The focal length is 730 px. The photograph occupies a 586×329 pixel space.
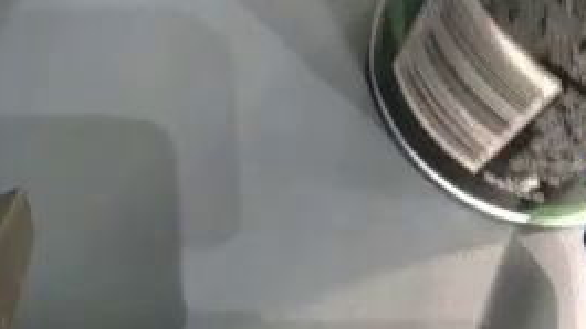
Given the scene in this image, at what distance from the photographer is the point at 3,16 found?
15.4cm

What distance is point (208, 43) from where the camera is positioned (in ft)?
0.516

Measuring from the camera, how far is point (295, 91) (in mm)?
156

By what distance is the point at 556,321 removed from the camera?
14.7cm

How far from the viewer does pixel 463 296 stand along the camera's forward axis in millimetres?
144

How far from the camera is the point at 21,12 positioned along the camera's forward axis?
6.08 inches

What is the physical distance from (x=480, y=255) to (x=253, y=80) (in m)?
0.060

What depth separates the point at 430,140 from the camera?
14.8cm

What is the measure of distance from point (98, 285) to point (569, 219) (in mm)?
96

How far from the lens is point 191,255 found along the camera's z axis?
13.9 cm

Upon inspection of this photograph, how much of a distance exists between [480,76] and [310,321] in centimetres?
5.4

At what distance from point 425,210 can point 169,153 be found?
54mm

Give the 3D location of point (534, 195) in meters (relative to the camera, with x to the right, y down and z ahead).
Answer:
(0.047, 0.006, 0.145)

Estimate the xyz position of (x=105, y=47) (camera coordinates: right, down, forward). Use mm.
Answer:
(-40, -24, 154)

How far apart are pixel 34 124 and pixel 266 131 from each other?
47mm

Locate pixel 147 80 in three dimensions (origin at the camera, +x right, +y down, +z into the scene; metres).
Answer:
(-0.031, -0.017, 0.152)

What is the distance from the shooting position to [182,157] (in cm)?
14.7

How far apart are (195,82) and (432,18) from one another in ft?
0.166
